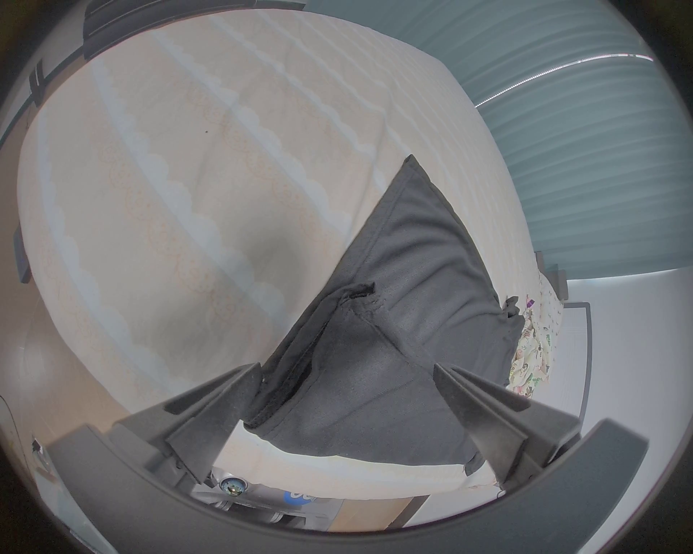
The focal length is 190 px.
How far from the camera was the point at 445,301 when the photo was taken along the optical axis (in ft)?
0.69

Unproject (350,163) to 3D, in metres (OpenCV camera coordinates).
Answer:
(0.005, -0.103, 0.155)

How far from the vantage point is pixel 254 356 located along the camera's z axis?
0.10 metres

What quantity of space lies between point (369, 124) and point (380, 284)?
0.18 m

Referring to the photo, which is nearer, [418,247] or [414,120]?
[418,247]

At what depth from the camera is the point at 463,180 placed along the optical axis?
0.30 m

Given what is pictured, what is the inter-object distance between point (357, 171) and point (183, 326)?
178 mm

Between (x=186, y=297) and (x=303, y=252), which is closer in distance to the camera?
(x=186, y=297)

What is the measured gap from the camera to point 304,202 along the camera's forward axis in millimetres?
130

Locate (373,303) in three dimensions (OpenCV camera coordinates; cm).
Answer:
(2.2, 2.1, 14.5)

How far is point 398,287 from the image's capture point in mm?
167

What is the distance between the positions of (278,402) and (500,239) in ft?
1.86

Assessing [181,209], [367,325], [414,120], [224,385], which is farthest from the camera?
[414,120]

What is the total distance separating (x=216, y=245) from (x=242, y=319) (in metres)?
0.05

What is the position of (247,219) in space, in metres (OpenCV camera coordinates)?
(-0.062, -0.036, 0.108)

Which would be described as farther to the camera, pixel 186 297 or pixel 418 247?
pixel 418 247

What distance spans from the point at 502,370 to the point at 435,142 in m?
0.54

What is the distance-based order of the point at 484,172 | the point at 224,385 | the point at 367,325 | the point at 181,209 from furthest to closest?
the point at 484,172
the point at 367,325
the point at 181,209
the point at 224,385

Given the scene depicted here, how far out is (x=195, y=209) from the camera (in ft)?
0.30

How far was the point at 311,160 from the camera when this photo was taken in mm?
135

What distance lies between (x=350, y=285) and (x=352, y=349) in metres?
0.05

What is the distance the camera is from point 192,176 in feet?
0.29

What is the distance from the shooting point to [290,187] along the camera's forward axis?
0.12 m
